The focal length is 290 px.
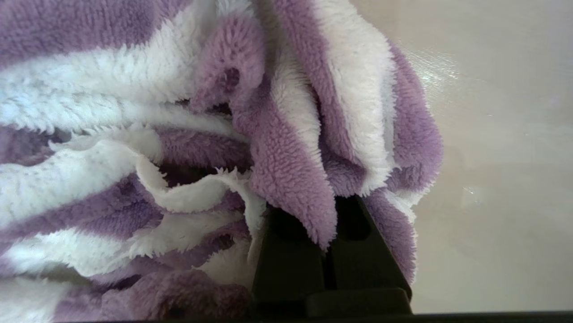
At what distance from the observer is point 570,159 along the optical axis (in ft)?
0.502

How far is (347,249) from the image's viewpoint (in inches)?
3.03

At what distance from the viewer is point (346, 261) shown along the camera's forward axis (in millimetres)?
74

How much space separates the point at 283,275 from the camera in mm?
71

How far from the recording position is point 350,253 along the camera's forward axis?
0.076 metres
